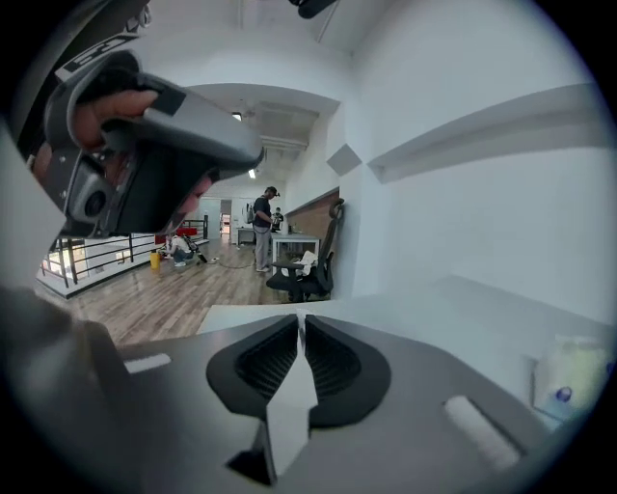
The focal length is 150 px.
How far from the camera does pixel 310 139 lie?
273.3 cm

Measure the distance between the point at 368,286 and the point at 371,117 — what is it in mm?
1445

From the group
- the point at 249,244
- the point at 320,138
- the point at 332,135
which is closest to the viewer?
the point at 332,135

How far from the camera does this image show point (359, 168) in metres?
1.12

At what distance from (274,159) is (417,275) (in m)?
5.01

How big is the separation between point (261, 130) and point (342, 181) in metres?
2.85

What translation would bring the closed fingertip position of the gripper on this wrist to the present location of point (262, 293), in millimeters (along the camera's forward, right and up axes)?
(1909, -647, -655)

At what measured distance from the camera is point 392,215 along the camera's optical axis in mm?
1036

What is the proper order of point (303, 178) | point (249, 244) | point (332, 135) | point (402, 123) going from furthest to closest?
1. point (249, 244)
2. point (303, 178)
3. point (332, 135)
4. point (402, 123)

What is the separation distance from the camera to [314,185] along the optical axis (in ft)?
8.15

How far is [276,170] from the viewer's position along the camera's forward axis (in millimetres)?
5163

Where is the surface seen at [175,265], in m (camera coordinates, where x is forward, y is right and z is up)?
(2.612, -2.965, -0.465)

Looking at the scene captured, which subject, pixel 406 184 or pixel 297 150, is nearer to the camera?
pixel 406 184

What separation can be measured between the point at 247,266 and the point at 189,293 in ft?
4.60

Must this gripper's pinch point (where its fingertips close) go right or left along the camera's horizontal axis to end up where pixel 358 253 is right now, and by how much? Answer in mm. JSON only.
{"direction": "right", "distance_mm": 416}

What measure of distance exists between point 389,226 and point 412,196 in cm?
29.2

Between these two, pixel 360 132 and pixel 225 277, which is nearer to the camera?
pixel 360 132

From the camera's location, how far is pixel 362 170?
107.9 centimetres

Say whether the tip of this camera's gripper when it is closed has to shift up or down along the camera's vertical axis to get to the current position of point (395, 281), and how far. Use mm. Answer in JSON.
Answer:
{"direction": "down", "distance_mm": 221}

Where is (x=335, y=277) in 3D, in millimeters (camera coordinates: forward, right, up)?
(1507, 290, -341)

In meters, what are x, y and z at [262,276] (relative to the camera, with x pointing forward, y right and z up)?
(2.633, -0.841, -0.585)

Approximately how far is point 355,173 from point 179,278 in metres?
3.11

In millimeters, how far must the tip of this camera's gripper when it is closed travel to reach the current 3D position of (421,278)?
1014

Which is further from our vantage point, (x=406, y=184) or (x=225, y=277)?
(x=225, y=277)

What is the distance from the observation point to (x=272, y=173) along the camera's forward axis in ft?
16.95

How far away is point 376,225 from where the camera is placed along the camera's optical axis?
1.15 metres

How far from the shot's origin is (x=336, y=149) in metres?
1.16
